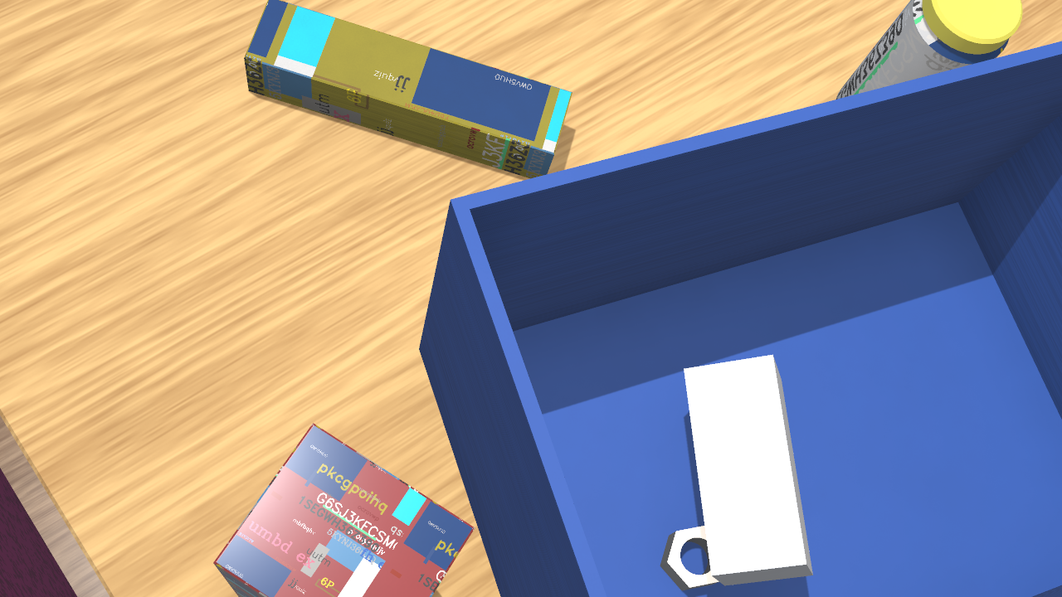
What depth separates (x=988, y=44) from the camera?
0.686 meters

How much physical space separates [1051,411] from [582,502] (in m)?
0.309

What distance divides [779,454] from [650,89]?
27.9 cm

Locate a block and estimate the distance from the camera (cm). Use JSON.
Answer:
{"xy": [747, 472], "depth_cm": 65.0}

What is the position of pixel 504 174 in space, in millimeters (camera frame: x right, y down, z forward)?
(-17, -79, 774)

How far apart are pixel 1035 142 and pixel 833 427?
0.208 m

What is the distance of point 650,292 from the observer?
75.9 centimetres

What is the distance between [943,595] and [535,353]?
0.281 metres

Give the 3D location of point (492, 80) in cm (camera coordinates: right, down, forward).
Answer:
(-2.4, -13.3, 74.7)

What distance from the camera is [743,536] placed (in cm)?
64.0

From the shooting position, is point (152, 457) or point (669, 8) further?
point (669, 8)

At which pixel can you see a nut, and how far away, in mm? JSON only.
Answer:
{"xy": [676, 565], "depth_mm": 687}

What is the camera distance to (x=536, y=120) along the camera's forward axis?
2.436ft

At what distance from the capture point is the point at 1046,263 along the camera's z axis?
744 millimetres

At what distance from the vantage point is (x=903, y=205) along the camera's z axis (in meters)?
0.770

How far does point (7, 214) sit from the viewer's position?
718 millimetres

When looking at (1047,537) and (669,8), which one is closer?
(1047,537)

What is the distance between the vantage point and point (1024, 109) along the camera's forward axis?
662mm

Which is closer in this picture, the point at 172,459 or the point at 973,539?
the point at 172,459
